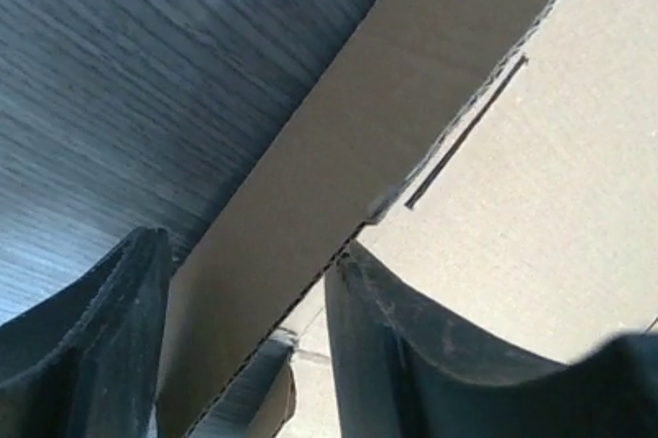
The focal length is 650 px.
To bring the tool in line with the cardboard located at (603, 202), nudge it right.
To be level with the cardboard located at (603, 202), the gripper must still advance 3.0 in.
